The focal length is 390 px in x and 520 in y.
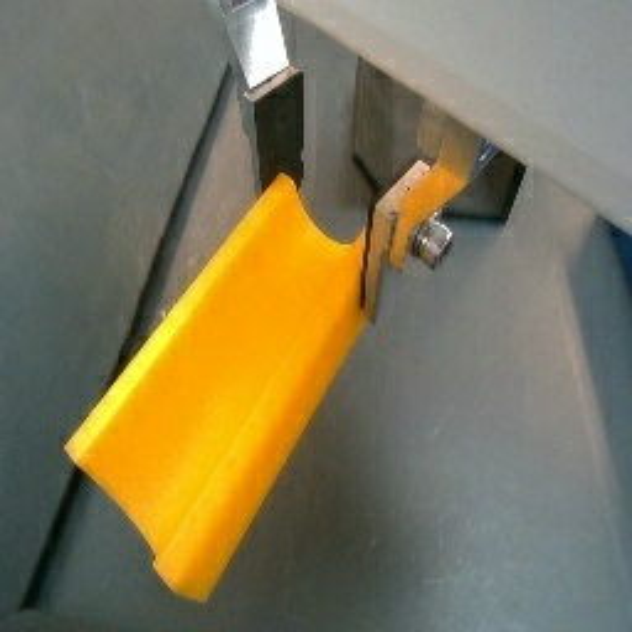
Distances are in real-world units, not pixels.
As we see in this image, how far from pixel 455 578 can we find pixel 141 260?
0.212 meters

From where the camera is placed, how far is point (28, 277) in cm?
19.1

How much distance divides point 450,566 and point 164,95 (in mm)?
292

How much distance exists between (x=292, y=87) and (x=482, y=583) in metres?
0.172

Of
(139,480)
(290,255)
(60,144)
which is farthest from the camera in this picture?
(60,144)

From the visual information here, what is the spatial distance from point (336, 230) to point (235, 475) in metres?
0.172

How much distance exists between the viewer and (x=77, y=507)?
18.5 centimetres

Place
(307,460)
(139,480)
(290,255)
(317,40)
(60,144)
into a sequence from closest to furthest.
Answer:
(139,480) < (290,255) < (307,460) < (60,144) < (317,40)

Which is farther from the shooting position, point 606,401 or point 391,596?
point 606,401

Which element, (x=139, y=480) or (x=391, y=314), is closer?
(x=139, y=480)

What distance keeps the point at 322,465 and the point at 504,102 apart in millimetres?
153

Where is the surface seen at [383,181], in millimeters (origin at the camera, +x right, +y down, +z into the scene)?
(50, -68, 258)

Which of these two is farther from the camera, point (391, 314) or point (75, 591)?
point (391, 314)

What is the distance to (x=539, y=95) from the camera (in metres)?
0.059

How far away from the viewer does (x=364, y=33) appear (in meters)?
0.074

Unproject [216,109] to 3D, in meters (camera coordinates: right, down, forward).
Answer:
(-0.080, -0.134, 0.331)

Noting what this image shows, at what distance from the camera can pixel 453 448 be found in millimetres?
191

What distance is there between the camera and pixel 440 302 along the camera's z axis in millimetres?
231

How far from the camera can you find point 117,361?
21.1 cm

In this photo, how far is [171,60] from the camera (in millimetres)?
300

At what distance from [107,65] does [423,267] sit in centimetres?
23.4

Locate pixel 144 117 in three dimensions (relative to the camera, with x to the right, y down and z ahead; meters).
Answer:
(-0.115, -0.104, 0.267)

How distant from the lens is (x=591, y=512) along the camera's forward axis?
17.4 centimetres
